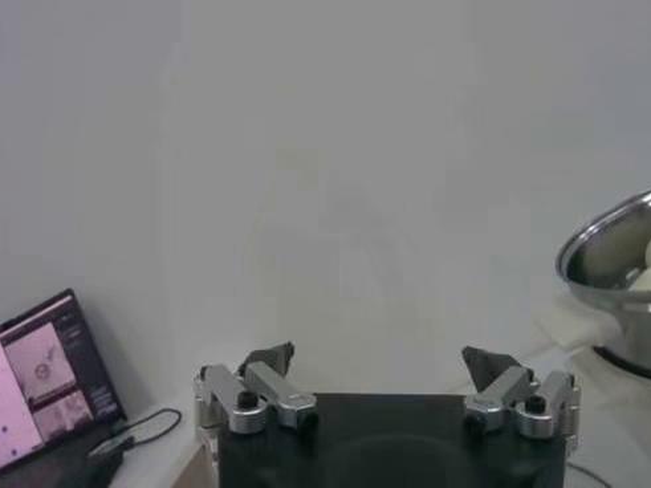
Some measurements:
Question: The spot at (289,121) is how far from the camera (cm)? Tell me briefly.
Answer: The spot at (289,121) has a depth from the camera of 71.8cm.

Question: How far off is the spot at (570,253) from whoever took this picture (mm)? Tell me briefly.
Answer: Measured from the camera, the spot at (570,253) is 428mm away.

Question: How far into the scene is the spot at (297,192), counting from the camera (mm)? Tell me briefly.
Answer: The distance from the camera to the spot at (297,192) is 733mm.

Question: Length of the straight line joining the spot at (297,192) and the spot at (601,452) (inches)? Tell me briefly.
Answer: The spot at (297,192) and the spot at (601,452) are 21.5in apart.

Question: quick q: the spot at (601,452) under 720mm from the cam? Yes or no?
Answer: Yes

